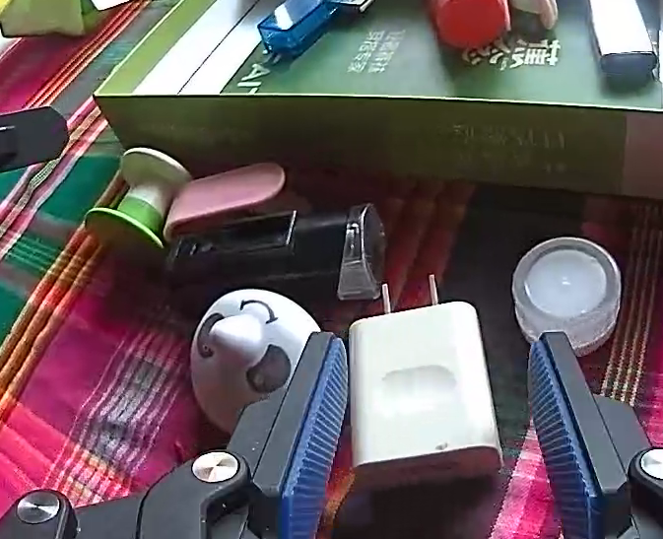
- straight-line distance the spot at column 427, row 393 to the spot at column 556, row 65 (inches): 5.8
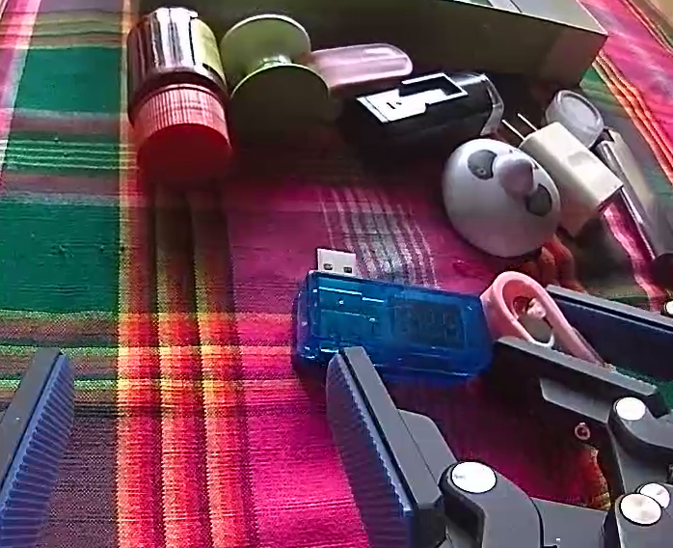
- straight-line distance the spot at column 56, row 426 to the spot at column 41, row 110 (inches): 4.8
